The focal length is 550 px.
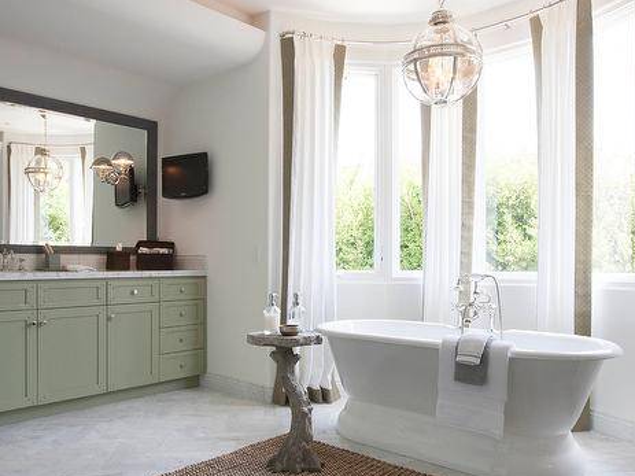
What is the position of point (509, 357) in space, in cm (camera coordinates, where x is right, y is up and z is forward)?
(92, -57, 268)

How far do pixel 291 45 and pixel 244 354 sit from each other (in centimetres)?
242

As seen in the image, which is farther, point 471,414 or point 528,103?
point 528,103

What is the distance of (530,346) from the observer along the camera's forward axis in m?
3.26

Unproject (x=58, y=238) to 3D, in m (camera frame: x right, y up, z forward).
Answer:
(-2.02, 0.00, 4.24)

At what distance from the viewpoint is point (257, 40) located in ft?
13.8

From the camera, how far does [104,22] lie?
11.7ft

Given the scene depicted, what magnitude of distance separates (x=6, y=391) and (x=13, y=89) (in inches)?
83.7

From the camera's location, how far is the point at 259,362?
13.9ft

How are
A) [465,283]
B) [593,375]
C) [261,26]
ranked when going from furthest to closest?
[261,26] → [465,283] → [593,375]

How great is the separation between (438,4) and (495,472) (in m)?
3.19

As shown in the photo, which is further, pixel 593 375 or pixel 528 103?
pixel 528 103

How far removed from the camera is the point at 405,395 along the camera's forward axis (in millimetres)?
3093

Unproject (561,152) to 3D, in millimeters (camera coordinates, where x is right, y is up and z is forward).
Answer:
(1548, 539, 3588)

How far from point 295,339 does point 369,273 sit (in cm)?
179

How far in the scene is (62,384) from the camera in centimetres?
374

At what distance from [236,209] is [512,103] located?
7.33 ft

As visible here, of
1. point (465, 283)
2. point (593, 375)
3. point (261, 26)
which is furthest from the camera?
point (261, 26)

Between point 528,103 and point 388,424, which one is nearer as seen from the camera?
point 388,424

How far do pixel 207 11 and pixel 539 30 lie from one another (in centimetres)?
227

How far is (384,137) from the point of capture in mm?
4527

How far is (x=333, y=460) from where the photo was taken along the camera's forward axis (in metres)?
2.98

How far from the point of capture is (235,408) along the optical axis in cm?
398
